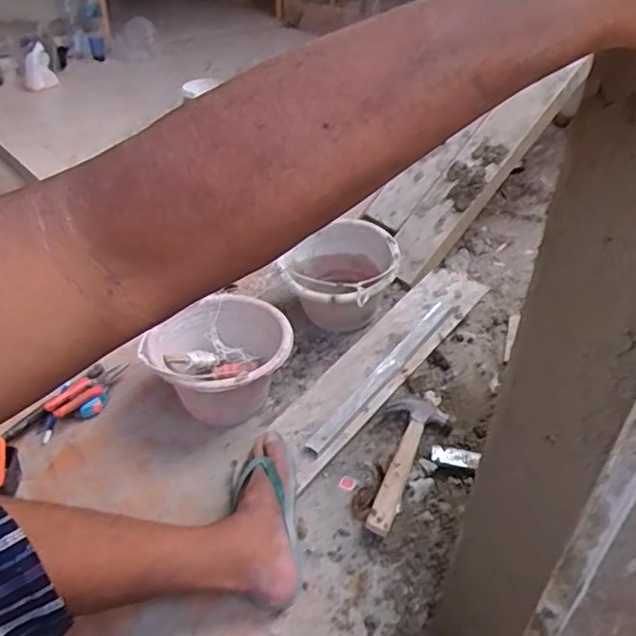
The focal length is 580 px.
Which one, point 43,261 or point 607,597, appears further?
point 607,597

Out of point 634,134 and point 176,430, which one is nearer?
point 634,134

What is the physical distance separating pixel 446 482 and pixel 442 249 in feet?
1.869

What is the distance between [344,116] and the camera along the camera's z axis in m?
0.249

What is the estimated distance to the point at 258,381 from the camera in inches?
39.50

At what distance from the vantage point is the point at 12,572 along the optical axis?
0.654 metres

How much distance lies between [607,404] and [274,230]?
0.326 meters

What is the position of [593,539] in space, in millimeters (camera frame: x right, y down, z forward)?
(245, 197, 516)

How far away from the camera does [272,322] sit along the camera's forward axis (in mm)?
1167

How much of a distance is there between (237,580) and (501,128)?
42.40 inches

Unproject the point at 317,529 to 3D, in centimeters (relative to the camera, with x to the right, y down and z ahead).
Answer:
(-0.1, 33.7, 92.5)

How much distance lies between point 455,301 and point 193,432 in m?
0.581

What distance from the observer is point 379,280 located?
1118 millimetres

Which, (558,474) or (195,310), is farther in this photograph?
(195,310)

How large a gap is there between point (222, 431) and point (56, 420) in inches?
12.38

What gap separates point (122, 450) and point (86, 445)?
73 millimetres

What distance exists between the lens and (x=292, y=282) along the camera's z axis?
3.783 ft

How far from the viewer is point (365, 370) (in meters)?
1.106

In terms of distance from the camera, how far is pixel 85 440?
1073mm

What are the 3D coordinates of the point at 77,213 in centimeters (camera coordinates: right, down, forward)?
(-10.9, -4.8, 26.3)

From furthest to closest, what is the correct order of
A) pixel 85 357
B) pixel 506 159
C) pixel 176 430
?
pixel 506 159, pixel 176 430, pixel 85 357

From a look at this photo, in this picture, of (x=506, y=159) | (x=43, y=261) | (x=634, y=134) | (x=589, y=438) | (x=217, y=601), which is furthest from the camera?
(x=506, y=159)

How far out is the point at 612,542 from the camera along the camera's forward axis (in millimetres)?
517
